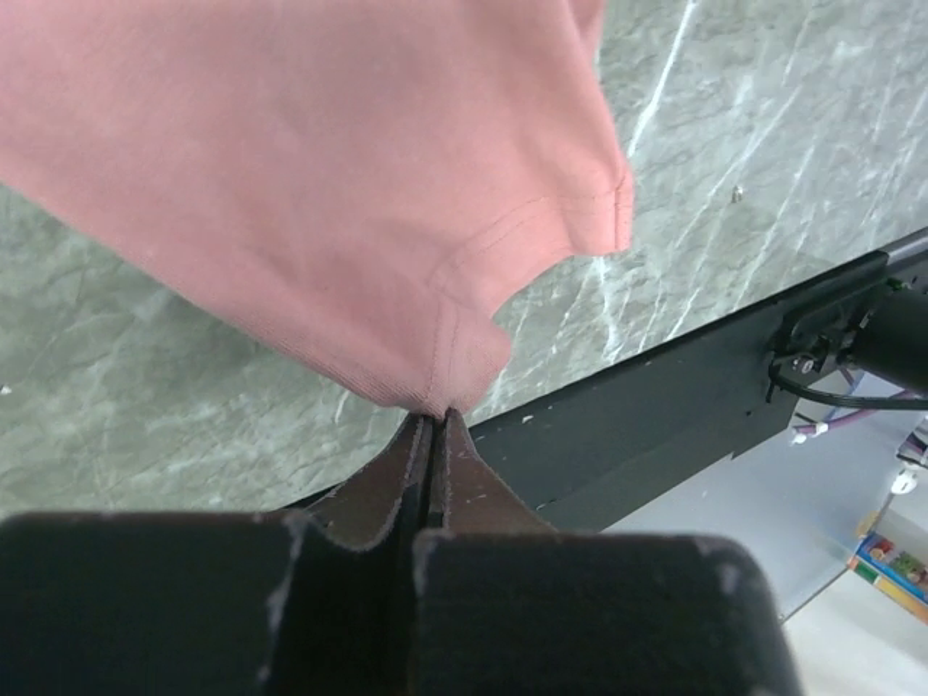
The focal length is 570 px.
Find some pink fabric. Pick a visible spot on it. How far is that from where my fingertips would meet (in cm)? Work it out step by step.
Where the fingertips would meet: at (439, 419), depth ≈ 14.9 cm
Pink fabric: at (345, 174), depth ≈ 16.8 cm
Ahead = object depth - fingertip depth = 16.8 - 14.9 = 1.9 cm
Right of the fingertips ≈ -2.9 cm
Down from the fingertips ≈ -7.0 cm
Total distance = sqrt(ahead^2 + right^2 + down^2) = sqrt(1.9^2 + (-2.9)^2 + (-7.0)^2) = 7.8 cm
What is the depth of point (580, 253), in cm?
22.1
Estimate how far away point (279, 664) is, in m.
0.034
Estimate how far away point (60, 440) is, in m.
0.162
